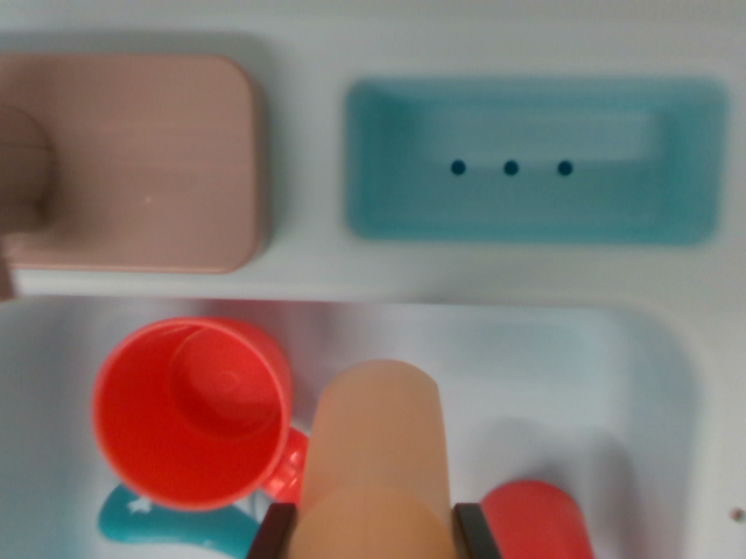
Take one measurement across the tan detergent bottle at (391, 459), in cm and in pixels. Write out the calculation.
True span ≈ 2.9 cm
Edge pixels: (307, 459), (447, 459)
Span in the image = 447 - 307 = 140 px
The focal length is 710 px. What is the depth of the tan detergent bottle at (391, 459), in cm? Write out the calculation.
Depth = focal length × true span / span in the image = 710 × 2.9 / 140 = 14.7 cm
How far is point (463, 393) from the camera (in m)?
0.247
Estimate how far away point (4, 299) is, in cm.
14.3
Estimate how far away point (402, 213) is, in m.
0.218
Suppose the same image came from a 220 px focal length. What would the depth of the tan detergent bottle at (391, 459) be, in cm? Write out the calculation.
Depth = focal length × true span / span in the image = 220 × 2.9 / 140 = 4.6 cm
